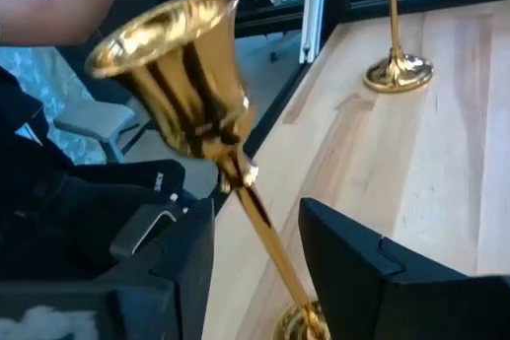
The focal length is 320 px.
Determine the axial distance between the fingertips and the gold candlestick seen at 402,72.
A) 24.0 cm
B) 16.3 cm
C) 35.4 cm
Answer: A
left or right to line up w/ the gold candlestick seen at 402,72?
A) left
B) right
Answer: B
